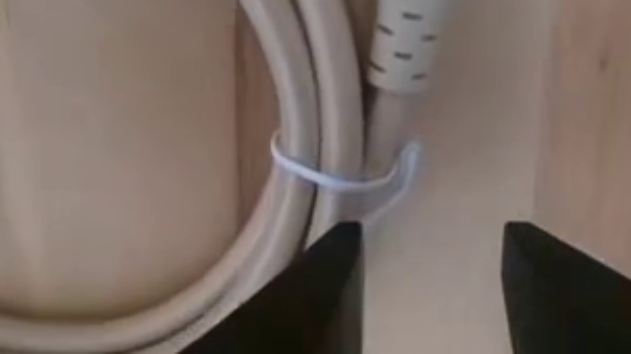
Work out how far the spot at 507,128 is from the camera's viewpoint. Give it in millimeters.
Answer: 121 millimeters
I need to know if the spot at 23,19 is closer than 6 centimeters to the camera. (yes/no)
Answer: No
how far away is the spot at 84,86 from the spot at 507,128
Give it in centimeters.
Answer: 7.6 centimeters
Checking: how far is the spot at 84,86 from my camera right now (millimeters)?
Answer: 122 millimeters
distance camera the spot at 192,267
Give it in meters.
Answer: 0.136 meters
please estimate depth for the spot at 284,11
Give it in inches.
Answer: 4.2 inches
